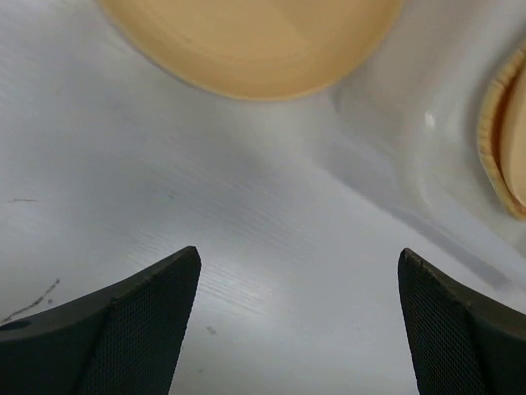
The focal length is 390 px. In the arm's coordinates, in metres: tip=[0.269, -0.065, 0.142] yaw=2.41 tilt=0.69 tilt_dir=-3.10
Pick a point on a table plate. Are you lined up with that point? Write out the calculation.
Table plate: pixel (252, 26)
Going straight down, the gripper lands at: (199, 163)
Error right in the image: about 0.040 m
Error up in the image: about 0.081 m
Image right, in the arm's axes = (cos(yaw), sin(yaw)) = (cos(2.41), sin(2.41)) = (-0.744, 0.668)
Image up, in the arm's axes = (-sin(yaw), cos(yaw)) = (-0.668, -0.744)
Move = error right * image right + error up * image up = 0.040 * (-0.744, 0.668) + 0.081 * (-0.668, -0.744) = (-0.084, -0.034) m
Target = tip + move = (0.269, -0.065) + (-0.084, -0.034) = (0.185, -0.099) m
Distance to move = sqrt((-0.084)^2 + (-0.034)^2) = 0.091 m
Lined up (within 0.02 m)? 0.091 >= 0.02, so no
